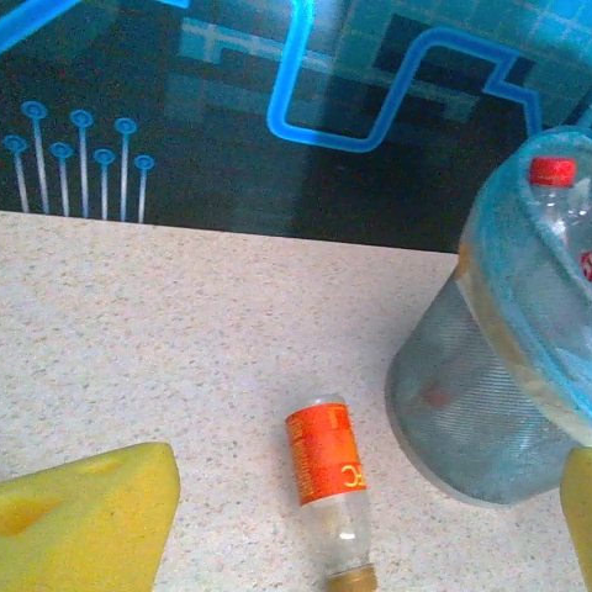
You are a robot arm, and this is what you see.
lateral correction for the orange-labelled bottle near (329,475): left
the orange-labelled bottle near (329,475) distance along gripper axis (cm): 21.2
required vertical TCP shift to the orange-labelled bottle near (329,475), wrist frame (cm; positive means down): 23.3
